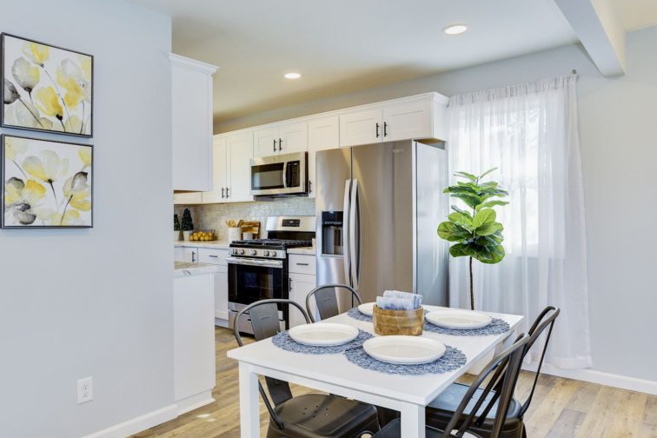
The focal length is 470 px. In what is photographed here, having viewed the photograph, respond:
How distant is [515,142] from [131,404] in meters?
3.26

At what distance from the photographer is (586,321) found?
11.6ft

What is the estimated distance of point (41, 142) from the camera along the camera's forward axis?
2204 millimetres

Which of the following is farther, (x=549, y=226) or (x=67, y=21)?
(x=549, y=226)

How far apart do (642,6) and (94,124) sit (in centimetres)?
333

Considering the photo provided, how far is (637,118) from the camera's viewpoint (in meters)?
3.38

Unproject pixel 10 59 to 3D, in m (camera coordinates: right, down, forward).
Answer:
(-1.48, -0.74, 2.11)

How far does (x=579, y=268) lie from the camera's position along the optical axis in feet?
11.6

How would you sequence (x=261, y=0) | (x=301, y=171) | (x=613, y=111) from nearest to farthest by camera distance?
1. (x=261, y=0)
2. (x=613, y=111)
3. (x=301, y=171)

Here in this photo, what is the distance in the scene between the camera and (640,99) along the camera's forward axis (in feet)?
11.1

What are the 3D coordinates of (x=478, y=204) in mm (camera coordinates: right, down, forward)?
(1086, -101, 3514)

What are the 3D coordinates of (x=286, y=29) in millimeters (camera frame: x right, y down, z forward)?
(-284, -1242, 3115)

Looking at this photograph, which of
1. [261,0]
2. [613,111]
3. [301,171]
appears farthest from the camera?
[301,171]

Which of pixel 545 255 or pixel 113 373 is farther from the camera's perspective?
pixel 545 255

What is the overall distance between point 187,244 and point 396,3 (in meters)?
3.74

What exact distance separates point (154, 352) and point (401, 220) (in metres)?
2.02

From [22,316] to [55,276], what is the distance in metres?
0.24

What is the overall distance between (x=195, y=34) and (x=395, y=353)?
2539 millimetres

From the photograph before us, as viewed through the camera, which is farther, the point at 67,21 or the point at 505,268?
the point at 505,268

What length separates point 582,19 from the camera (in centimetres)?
247

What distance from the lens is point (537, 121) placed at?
366 centimetres

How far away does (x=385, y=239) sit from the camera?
3.75 metres

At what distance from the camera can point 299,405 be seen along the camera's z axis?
196 centimetres
